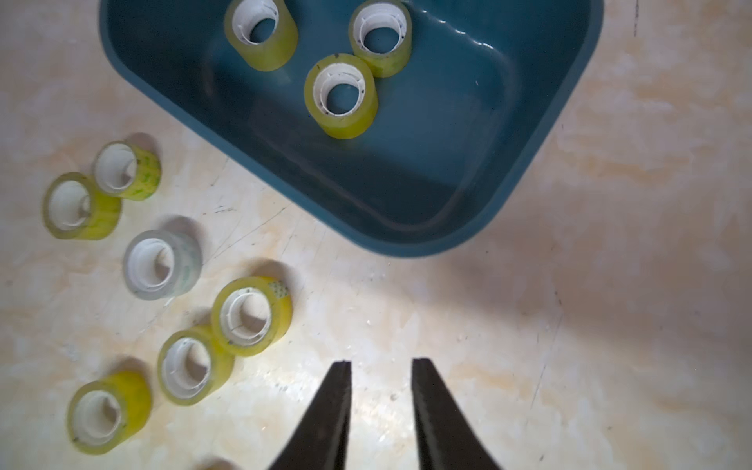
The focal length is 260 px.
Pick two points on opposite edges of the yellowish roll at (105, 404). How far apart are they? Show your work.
Physical span: about 4.3 cm
Endpoints: (94, 382), (123, 441)
Span in pixels = sqrt((123 - 94)^2 + (441 - 382)^2) = 66 px
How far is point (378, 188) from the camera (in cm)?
18.8
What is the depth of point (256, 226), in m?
0.198
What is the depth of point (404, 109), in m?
0.190
